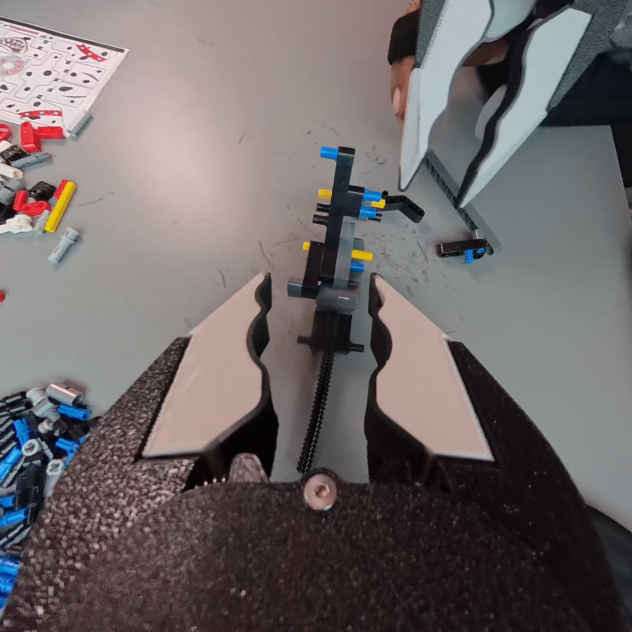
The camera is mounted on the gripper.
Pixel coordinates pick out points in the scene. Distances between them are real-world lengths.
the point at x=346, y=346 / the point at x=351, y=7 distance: 0.359 m.
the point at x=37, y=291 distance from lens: 0.183 m.
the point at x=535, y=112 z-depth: 0.157 m.
